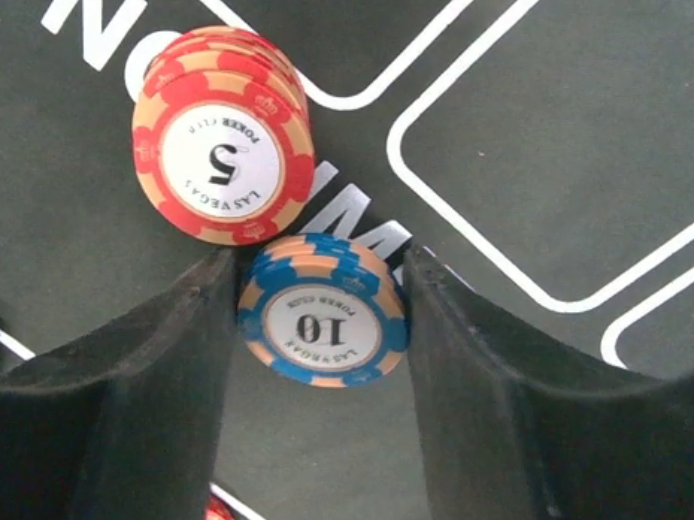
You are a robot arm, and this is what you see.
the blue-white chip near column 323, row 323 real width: 4 cm
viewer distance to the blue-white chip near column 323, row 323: 13 cm
